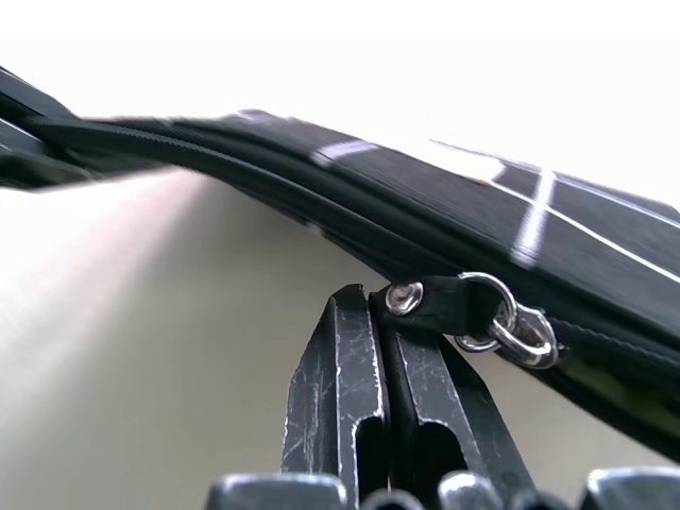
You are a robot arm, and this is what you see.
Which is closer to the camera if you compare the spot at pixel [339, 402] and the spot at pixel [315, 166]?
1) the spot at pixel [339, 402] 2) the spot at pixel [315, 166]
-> 1)
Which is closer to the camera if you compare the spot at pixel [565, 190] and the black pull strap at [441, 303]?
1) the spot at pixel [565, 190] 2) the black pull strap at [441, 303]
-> 2)
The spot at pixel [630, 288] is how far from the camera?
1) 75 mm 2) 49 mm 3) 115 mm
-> 1)
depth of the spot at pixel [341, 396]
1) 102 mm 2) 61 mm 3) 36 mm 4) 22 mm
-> 2)
